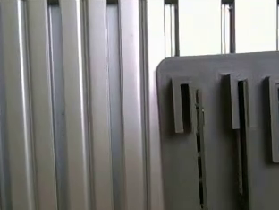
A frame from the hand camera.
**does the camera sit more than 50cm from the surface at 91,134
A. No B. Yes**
A. No

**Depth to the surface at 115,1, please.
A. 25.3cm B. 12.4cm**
A. 25.3cm

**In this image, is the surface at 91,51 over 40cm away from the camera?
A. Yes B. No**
B. No

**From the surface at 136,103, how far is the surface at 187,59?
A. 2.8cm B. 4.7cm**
B. 4.7cm

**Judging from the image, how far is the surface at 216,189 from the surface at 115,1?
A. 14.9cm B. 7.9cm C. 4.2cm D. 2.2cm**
A. 14.9cm

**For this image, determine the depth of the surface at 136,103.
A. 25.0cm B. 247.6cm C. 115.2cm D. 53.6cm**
A. 25.0cm

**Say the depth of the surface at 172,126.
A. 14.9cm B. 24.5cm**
B. 24.5cm

